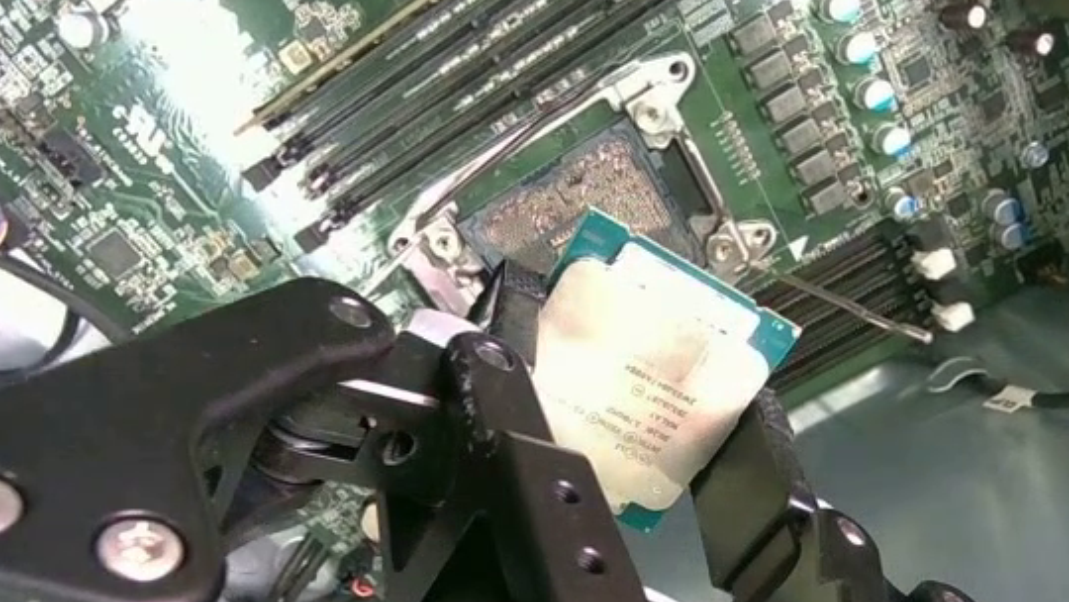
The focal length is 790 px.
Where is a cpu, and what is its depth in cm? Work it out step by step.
Location: (646, 391)
Endpoints: (539, 321), (728, 434)
Span in the image = sqrt((728 - 539)^2 + (434 - 321)^2) = 220 px
Physical span ≈ 4.2 cm
Distance = focal length * physical span / span in the image = 790 * 4.2 / 220 = 15.1 cm
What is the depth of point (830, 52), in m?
0.217
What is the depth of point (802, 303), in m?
0.254
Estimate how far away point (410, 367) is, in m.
0.113
